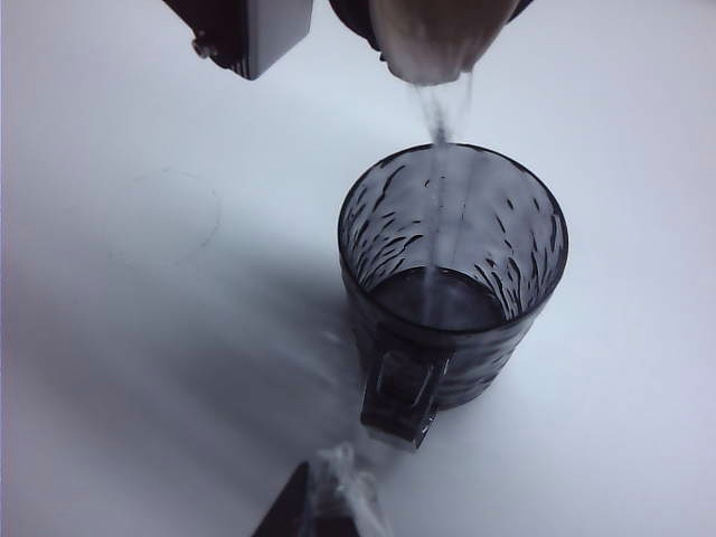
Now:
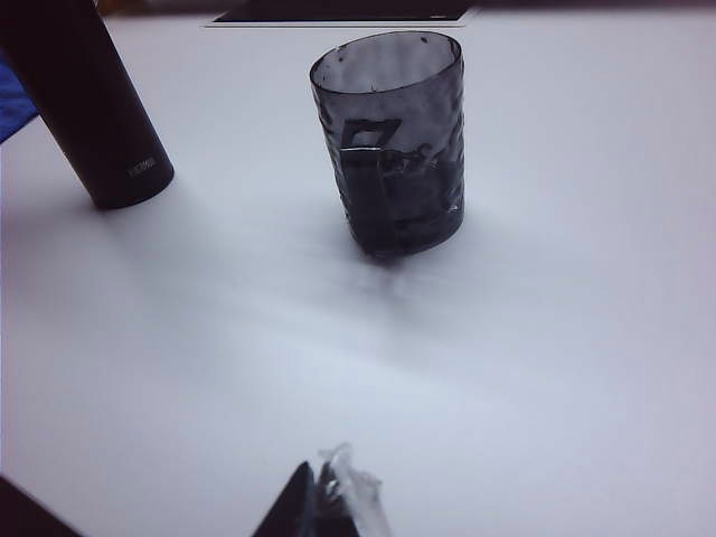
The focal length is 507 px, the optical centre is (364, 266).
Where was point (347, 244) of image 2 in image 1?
[355, 369]
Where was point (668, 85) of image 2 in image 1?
out of view
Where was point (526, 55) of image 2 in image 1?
[635, 60]
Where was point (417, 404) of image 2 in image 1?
out of view
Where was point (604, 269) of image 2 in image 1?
[655, 510]
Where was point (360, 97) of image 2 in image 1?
[410, 323]
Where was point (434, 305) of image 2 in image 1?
[446, 515]
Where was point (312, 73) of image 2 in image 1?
[348, 208]
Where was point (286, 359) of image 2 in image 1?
out of view
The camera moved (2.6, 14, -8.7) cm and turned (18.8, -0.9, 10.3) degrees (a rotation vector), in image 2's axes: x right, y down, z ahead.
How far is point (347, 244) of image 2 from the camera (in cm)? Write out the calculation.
Same point in image 1: (355, 369)
Lens distortion: small
Without the rotation = (355, 369) rotated by (-18.8, 0.9, -10.3) degrees = (400, 560)
Shift in y = 560 - 244 = 316 px
Pixels from centre = 560 - 266 = 294 px
Depth = (focal length * move down - pixels from centre * move ahead) / shift = (507 * 14 - 294 * (-8.7)) / 316 = (7098 - (-2557.8)) / 316 = 9655.8 / 316 = 30.6 cm
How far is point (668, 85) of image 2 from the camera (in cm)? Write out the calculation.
Same point in image 1: out of view, so can't triangulate
Estimated depth ~ 38.2 cm
